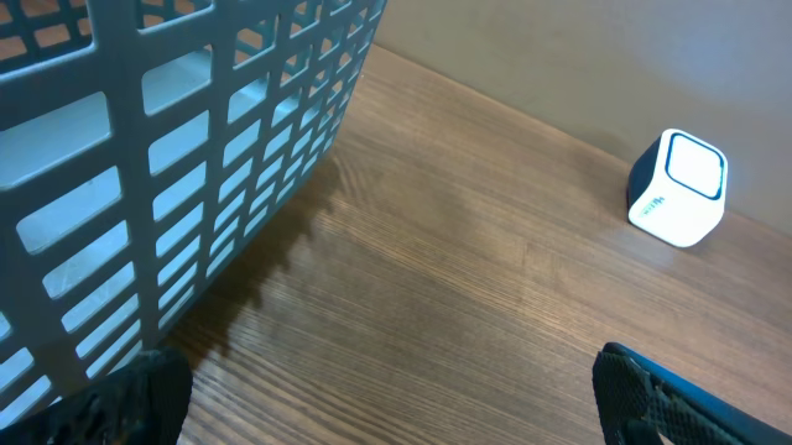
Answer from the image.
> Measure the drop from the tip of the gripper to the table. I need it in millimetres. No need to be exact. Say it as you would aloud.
one hundred seventy-two millimetres
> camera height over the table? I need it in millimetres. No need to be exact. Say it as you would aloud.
two hundred sixty-one millimetres
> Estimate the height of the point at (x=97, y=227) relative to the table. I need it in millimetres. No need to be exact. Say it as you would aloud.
one hundred sixty millimetres
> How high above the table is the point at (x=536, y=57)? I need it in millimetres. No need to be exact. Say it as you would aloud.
seventy-eight millimetres
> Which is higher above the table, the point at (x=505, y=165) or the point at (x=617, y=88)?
the point at (x=617, y=88)
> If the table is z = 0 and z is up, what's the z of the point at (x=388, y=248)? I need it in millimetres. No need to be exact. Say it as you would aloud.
zero millimetres
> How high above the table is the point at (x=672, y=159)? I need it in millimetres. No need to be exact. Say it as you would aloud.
seventy-four millimetres
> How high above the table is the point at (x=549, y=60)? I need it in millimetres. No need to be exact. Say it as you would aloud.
eighty-one millimetres
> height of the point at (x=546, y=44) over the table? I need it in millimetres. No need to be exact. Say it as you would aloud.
ninety-eight millimetres
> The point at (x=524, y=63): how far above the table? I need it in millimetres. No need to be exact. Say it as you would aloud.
sixty-four millimetres
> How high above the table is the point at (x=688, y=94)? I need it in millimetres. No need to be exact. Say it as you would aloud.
one hundred seventeen millimetres
